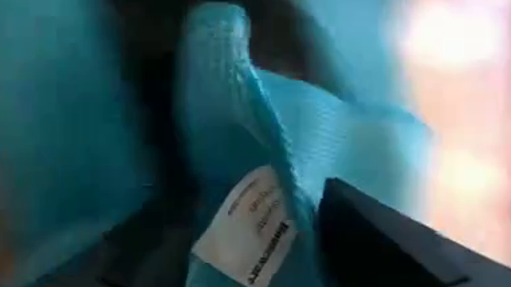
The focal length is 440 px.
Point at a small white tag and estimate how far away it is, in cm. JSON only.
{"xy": [244, 243], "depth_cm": 9.7}
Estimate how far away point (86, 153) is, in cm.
11.8
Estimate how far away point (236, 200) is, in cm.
9.8
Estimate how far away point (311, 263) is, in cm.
10.0
